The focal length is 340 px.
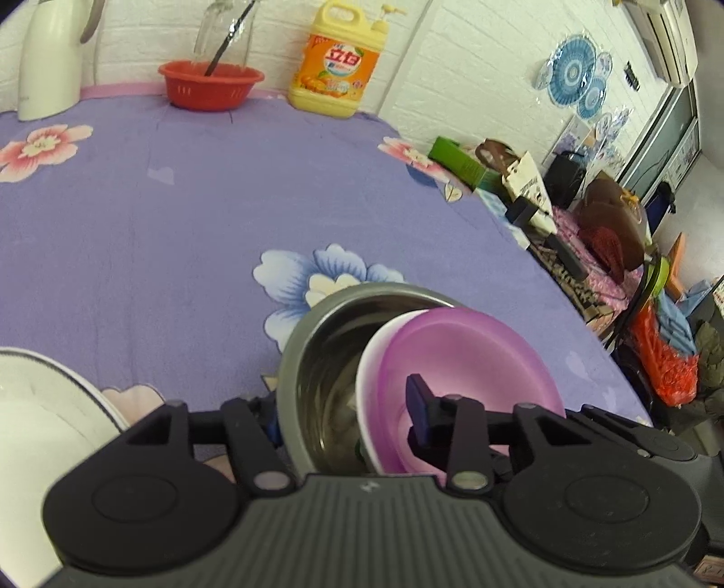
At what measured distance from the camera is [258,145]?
0.384 metres

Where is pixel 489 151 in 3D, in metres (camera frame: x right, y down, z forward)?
(0.318, -0.410, 0.823)

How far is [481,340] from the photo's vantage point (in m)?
0.162

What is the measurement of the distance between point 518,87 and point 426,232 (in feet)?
2.846

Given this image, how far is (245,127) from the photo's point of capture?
41.6 cm

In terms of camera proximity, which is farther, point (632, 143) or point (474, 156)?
point (632, 143)

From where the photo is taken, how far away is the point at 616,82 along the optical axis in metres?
0.969

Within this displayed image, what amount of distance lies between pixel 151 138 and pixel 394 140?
0.441 m

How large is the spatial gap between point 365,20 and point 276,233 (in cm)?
51.4

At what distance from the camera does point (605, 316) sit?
2.367 ft

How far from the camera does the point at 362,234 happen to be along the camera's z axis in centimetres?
32.1

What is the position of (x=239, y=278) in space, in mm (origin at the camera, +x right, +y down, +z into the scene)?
(-95, -16, 225)

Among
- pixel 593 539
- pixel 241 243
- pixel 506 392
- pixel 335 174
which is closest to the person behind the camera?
pixel 593 539

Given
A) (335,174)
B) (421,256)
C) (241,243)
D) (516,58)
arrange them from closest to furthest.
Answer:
1. (241,243)
2. (421,256)
3. (335,174)
4. (516,58)

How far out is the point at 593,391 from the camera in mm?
294

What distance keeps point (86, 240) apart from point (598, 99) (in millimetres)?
1677

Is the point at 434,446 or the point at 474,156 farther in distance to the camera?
the point at 474,156

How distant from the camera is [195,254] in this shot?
0.732ft

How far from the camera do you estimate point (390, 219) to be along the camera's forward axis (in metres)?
0.365

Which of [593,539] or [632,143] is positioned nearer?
[593,539]

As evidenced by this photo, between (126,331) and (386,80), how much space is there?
2.556 feet

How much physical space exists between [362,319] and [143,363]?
4.97 inches

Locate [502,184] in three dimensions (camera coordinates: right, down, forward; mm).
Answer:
(353, -319, 838)
